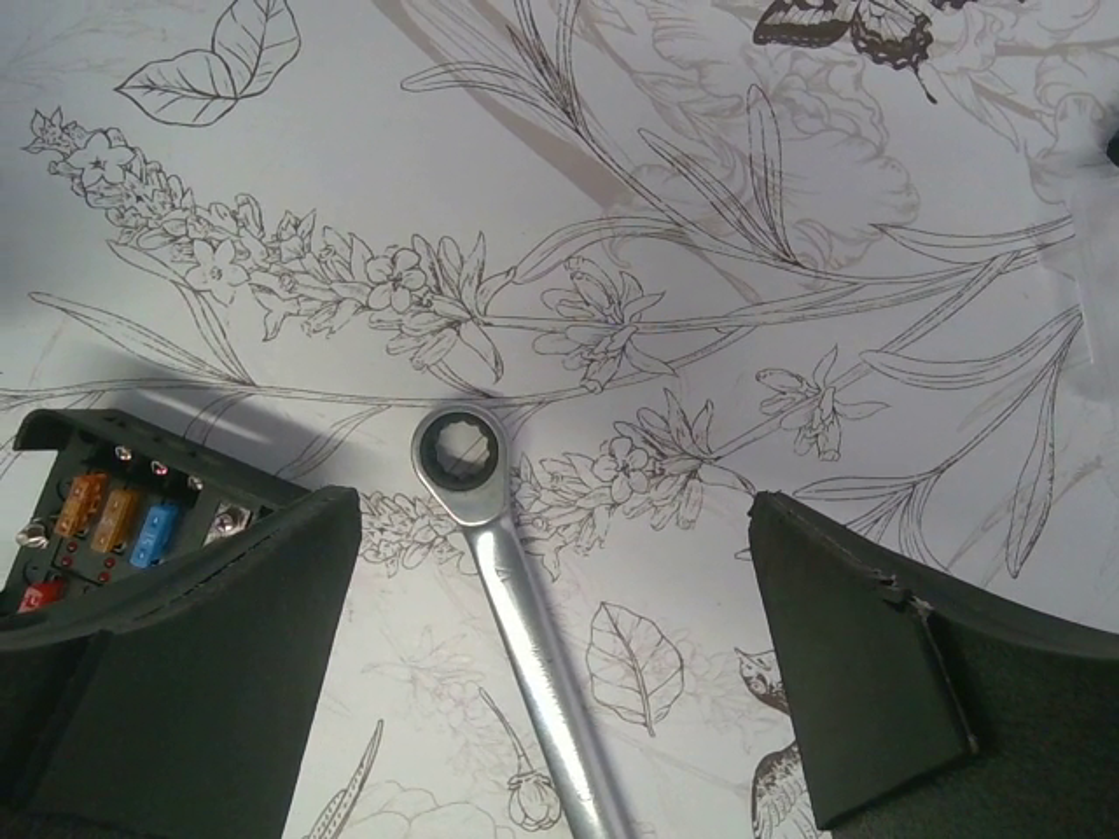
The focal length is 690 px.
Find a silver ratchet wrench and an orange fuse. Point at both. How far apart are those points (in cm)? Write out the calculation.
Silver ratchet wrench: at (472, 490), depth ≈ 22.6 cm
Orange fuse: at (88, 488), depth ≈ 20.4 cm
Offset in the image plane ≈ 11.3 cm
Depth offset = 22.6 - 20.4 = 2.2 cm
Distance = sqrt(offset in the image plane^2 + depth offset^2) = sqrt(11.3^2 + 2.2^2) = 11.5 cm
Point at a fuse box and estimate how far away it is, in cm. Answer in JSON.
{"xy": [133, 497], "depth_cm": 20.7}
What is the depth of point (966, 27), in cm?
23.3
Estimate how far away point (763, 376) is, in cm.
23.7
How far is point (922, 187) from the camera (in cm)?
23.5
